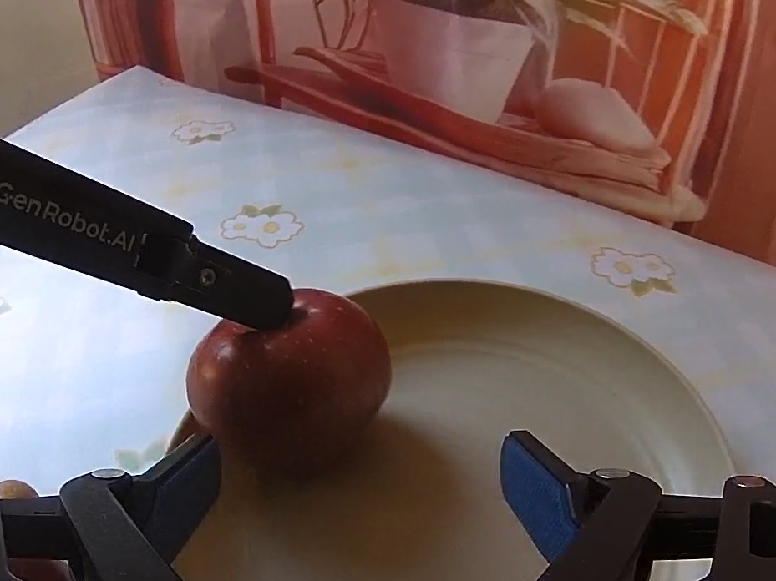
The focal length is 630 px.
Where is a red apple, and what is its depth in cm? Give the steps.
Position in the image: (290, 400)
Opposite edges: (200, 426), (387, 348)
Size in the image = sqrt((387 - 200)**2 + (426 - 348)**2) = 203 px
Actual size ~ 6.5 cm
Distance from the camera = focal length * actual size / size in the image = 630 * 6.5 / 203 = 20.2 cm
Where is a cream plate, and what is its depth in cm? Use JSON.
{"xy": [415, 528], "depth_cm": 20.3}
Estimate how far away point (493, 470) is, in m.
0.217
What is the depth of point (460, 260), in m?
0.312
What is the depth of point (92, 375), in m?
0.267
